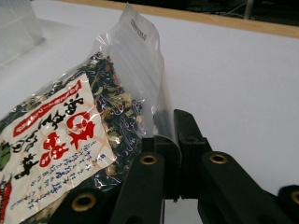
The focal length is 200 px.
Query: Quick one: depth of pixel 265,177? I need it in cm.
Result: ~16.3 cm
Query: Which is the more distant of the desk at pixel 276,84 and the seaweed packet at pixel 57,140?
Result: The desk
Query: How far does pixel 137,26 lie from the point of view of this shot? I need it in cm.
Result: ~18.6 cm
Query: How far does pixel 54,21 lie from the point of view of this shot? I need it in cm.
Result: ~43.2 cm
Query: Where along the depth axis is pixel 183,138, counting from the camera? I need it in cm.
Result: ~8.1 cm
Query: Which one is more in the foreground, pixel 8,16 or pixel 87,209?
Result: Pixel 87,209
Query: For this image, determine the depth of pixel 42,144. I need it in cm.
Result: ~14.9 cm
